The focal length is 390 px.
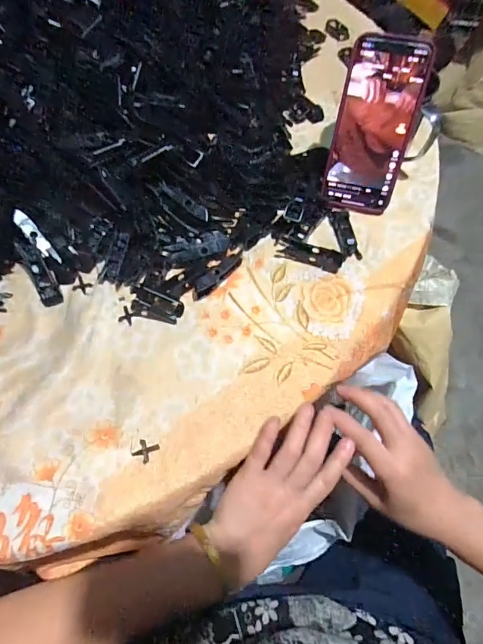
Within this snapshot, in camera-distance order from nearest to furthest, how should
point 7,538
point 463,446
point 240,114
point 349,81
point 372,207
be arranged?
point 7,538 → point 349,81 → point 372,207 → point 240,114 → point 463,446

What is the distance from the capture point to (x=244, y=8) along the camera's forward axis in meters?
0.569

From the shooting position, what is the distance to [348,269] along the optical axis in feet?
1.335

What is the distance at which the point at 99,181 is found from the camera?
392mm

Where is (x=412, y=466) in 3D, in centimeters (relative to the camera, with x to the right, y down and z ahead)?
(14.8, 12.5, 33.8)

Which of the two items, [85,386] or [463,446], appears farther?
[463,446]

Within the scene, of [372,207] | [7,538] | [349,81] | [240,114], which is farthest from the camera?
[240,114]

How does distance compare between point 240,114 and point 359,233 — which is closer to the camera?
point 359,233

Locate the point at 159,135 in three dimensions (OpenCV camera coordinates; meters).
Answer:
(-0.089, -0.202, 0.425)

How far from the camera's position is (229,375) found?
35.1 cm

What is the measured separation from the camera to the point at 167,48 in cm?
50.9

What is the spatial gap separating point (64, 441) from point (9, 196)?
250mm

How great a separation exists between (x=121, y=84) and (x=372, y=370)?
1.533 ft

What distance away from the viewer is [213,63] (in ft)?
1.689

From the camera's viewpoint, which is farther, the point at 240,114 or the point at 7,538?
the point at 240,114

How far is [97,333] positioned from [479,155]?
5.037 ft

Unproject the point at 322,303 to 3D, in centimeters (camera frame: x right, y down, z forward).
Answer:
(8.0, -1.8, 38.8)

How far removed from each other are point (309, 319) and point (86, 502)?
0.805 feet

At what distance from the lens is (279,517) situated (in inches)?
12.45

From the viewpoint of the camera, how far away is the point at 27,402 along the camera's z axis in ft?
1.083

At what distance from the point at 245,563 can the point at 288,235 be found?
12.09 inches

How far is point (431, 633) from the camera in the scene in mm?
455

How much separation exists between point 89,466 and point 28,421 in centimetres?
6.4
